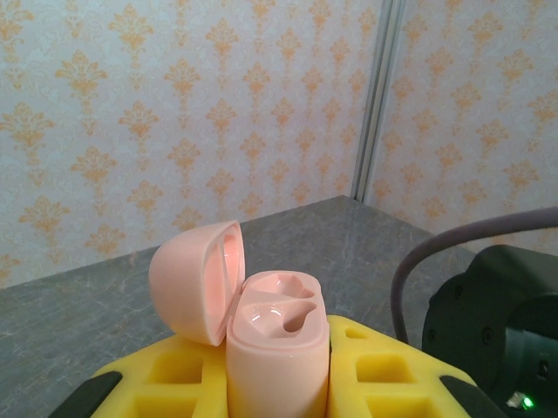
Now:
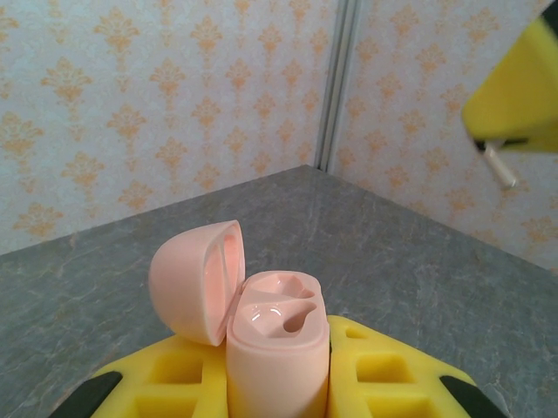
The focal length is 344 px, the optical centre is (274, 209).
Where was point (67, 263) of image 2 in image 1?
[128, 279]
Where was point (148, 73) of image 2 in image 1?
[205, 112]
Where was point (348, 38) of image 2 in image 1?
[384, 78]
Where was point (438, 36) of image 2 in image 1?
[473, 75]
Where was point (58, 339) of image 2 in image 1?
[123, 345]
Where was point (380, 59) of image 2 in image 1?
[416, 97]
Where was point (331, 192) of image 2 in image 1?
[368, 221]
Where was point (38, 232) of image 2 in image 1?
[104, 250]
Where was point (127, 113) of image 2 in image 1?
[185, 147]
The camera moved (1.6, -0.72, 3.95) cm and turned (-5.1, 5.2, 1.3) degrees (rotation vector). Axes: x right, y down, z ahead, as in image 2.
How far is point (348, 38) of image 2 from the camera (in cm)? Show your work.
Same point in image 1: (384, 78)
Lens distortion: small
Without the rotation = (384, 78) rotated by (5.1, -5.2, -1.3) degrees = (351, 43)
Disparity in y = 43 - 38 = 5 px, too small to triangulate
Depth by eye ≈ 74.5 cm
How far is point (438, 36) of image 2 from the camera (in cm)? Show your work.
Same point in image 1: (473, 75)
Lens distortion: small
Without the rotation = (473, 75) rotated by (5.1, -5.2, -1.3) degrees = (437, 42)
Disparity in y = 42 - 36 = 6 px, too small to triangulate
Depth by eye ≈ 63.5 cm
